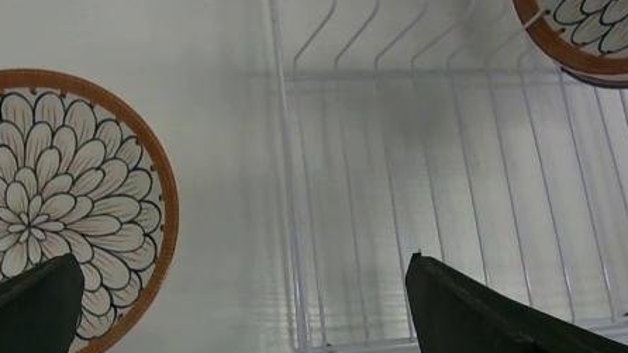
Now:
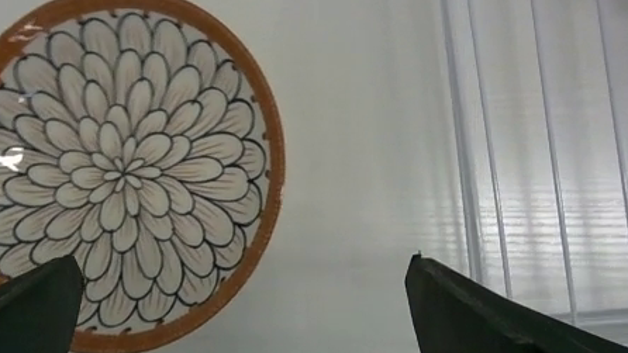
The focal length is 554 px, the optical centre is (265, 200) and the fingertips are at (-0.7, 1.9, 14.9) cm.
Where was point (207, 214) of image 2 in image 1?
[105, 263]
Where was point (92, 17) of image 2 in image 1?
[13, 92]
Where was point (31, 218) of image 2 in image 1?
out of view
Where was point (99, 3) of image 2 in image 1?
[21, 81]
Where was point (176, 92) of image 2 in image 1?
[82, 160]
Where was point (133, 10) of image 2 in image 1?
[51, 90]
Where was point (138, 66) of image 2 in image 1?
[49, 136]
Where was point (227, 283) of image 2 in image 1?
[124, 318]
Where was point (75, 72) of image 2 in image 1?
out of view
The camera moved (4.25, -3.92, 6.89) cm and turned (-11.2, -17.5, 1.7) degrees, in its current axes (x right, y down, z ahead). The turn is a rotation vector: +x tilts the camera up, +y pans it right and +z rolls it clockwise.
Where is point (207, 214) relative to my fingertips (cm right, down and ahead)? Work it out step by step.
In image 1: (105, 263)
Lens distortion: small
With the camera's turn undone = (105, 263) rotated by (11.2, 17.5, -1.7) degrees = (279, 155)
Shift in x = 279 − 207 = 72 px
Pixels from centre = 279 − 265 = 14 px
Depth = (focal length × move right − pixels from centre × move ahead) / shift = (554 × 4.25 − 14 × 6.89) / 72 = (2354.5 − 96.46) / 72 = 2258.04 / 72 = 31.4 cm
Right of the camera = (x − centre x) × depth / focal length = (207 − 265) × 31.4 / 554 = -3.3 cm
Down from the camera = (y − centre y) × depth / focal length = (214 − 200) × 31.4 / 554 = 0.8 cm
Offset = (right, down, depth) − fingertips = (-3.3, 0.8, 31.4) − (-0.7, 1.9, 14.9) = (-2.6, -1.1, 16.5) cm
Between the fingers? no
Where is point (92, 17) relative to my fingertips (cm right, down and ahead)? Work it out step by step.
In image 1: (13, 92)
Lens distortion: small
With the camera's turn undone = (13, 92) rotated by (11.2, 17.5, -1.7) degrees = (185, -7)
Shift in x = 185 − 92 = 93 px
Pixels from centre = 185 − 265 = -80 px
Depth = (focal length × move right − pixels from centre × move ahead) / shift = (554 × 4.25 − (-80) × 6.89) / 93 = (2354.5 − (-551.2)) / 93 = 2905.7 / 93 = 31.2 cm
Right of the camera ≈ -9.9 cm
Down from the camera ≈ -10.4 cm
Offset = (right, down, depth) − fingertips = (-9.9, -10.4, 31.2) − (-0.7, 1.9, 14.9) = (-9.2, -12.3, 16.3) cm
Between the fingers? no
